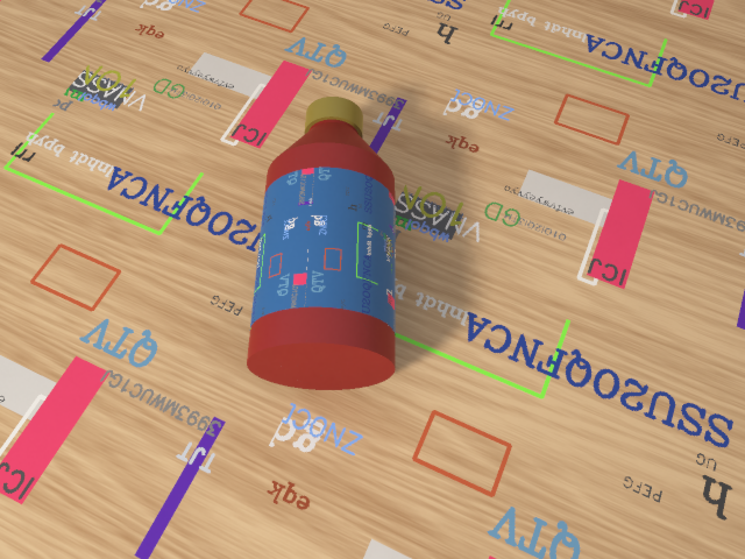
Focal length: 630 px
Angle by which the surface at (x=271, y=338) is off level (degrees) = 35 deg
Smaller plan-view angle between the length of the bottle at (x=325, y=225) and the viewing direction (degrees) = 0 deg
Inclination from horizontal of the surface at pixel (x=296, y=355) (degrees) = 90 deg
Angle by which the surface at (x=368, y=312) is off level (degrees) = 39 deg
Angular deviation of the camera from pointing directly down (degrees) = 26 deg
